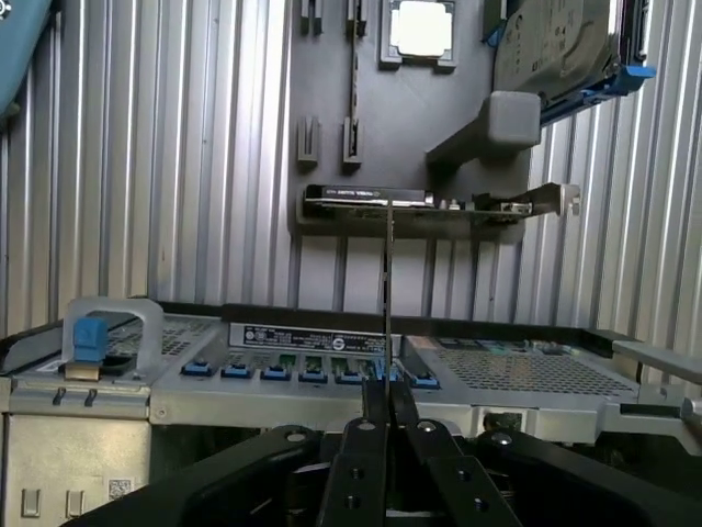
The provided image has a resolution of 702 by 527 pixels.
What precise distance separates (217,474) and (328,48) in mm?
349

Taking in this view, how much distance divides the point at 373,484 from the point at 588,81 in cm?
25.8

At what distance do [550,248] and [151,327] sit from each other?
0.332 meters

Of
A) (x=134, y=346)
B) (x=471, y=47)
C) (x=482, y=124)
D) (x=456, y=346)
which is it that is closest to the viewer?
(x=482, y=124)

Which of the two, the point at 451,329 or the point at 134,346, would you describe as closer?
the point at 134,346

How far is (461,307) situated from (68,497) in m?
0.306

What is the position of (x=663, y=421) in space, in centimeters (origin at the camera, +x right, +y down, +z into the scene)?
(17.6, 8.6, 24.0)

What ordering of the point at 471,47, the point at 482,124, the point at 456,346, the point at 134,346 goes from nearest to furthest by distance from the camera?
the point at 482,124, the point at 134,346, the point at 456,346, the point at 471,47

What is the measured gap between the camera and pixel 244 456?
93 millimetres

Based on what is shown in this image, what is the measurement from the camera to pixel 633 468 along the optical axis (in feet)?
1.112

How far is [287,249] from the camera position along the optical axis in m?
0.370

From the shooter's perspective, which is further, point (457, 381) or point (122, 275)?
point (122, 275)

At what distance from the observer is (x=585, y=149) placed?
1.271ft

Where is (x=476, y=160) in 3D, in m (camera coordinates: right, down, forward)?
(0.109, -0.093, 0.371)

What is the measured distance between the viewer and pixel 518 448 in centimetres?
9.8

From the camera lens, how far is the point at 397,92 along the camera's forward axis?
0.361 metres

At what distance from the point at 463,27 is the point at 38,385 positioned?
0.389 metres

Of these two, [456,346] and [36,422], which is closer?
[36,422]

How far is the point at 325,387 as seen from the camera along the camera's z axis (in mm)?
223

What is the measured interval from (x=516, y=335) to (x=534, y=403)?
15.4 cm

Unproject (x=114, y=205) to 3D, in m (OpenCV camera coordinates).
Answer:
(-0.195, -0.052, 0.355)

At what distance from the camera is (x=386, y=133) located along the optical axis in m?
0.363

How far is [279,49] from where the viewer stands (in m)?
0.358
